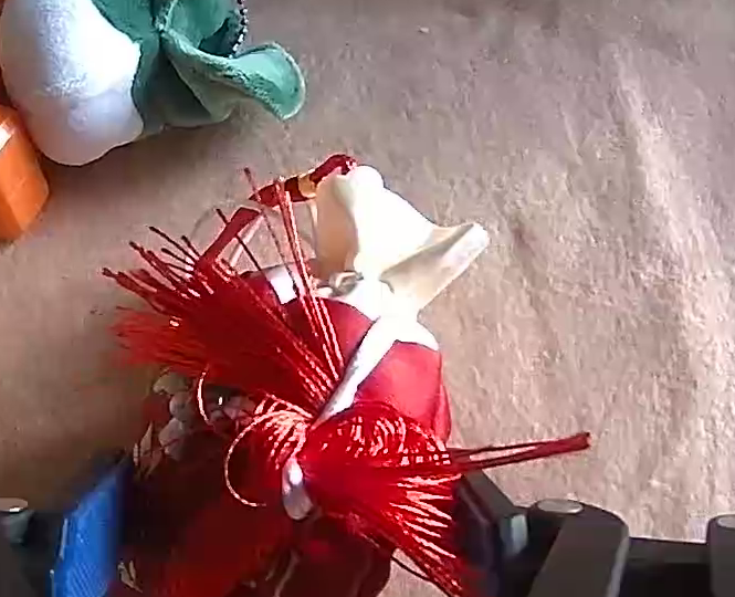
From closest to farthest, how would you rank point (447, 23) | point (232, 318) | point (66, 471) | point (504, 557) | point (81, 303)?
point (504, 557) < point (232, 318) < point (66, 471) < point (81, 303) < point (447, 23)

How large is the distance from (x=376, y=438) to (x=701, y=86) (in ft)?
0.58

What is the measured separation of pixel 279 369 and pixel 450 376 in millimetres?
83

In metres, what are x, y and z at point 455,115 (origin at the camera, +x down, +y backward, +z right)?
(-0.053, -0.235, 0.026)

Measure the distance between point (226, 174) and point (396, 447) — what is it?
131 millimetres

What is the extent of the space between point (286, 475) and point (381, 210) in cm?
5.0

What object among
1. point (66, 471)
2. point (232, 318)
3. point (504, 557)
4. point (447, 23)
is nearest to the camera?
point (504, 557)

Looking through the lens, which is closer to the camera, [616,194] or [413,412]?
[413,412]

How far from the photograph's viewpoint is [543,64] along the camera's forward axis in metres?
0.24

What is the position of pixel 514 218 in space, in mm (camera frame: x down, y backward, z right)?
(-21, -217, 39)

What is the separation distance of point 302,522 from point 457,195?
12.5cm

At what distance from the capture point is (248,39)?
255 millimetres

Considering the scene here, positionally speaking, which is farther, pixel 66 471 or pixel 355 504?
pixel 66 471

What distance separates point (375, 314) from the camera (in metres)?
0.13

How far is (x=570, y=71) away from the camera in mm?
241

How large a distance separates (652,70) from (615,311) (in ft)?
0.28

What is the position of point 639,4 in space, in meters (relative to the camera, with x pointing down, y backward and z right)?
(-0.096, -0.253, 0.092)

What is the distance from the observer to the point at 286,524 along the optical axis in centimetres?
11.5

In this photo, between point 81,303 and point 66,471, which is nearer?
point 66,471

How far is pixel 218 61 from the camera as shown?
0.20m

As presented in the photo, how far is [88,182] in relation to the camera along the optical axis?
0.23m

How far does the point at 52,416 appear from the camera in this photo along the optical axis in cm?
19.6

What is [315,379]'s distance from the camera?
4.75 inches
